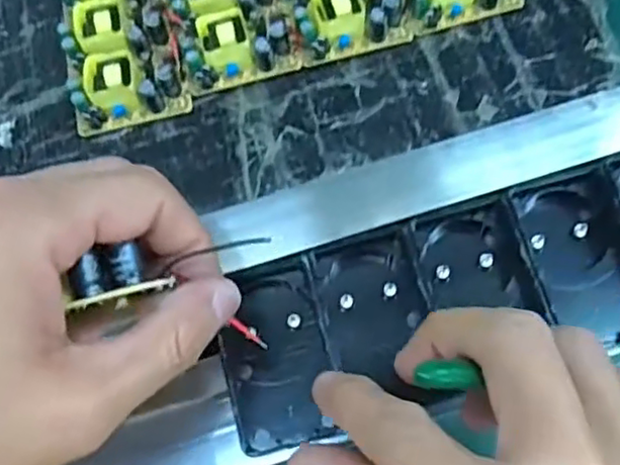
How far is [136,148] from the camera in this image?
366 mm

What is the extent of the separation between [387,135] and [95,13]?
0.577ft

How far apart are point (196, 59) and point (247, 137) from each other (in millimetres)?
50

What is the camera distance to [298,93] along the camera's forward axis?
0.369 m

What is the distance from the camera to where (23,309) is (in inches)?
6.75

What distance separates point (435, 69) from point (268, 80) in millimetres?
92

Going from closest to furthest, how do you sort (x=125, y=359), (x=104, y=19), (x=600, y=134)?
(x=125, y=359) < (x=600, y=134) < (x=104, y=19)

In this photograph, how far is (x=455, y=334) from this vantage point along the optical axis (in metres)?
0.207

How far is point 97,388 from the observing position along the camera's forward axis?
0.601ft

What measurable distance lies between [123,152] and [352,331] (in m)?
0.168

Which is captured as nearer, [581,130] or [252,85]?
[581,130]

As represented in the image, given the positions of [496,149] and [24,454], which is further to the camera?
[496,149]

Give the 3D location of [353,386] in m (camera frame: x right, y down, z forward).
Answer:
(0.014, 0.050, 0.214)

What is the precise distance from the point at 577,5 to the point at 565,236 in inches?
6.15

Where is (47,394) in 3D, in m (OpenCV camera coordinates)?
(-0.068, 0.042, 0.172)

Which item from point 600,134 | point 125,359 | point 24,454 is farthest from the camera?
point 600,134

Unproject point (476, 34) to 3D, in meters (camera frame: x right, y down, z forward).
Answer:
(0.092, -0.109, 0.371)

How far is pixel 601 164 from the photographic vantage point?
280 mm

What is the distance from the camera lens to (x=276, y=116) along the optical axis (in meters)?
0.365

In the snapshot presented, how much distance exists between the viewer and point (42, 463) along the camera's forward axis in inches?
6.92

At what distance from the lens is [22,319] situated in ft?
0.560

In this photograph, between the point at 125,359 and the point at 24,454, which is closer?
the point at 24,454

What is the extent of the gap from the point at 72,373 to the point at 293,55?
0.242 m
